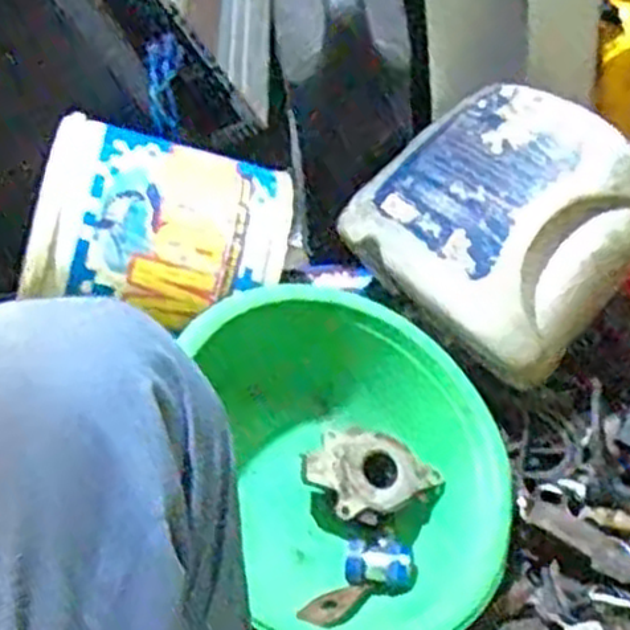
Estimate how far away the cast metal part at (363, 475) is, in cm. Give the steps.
Opposite edges: (302, 479), (443, 479)
True size: about 11.0 cm
Size in pixels = 443 - 302 = 141 px
Focal length: about 950 px
Distance = focal length * true size / size in pixels = 950 * 11.0 / 141 = 74.1 cm
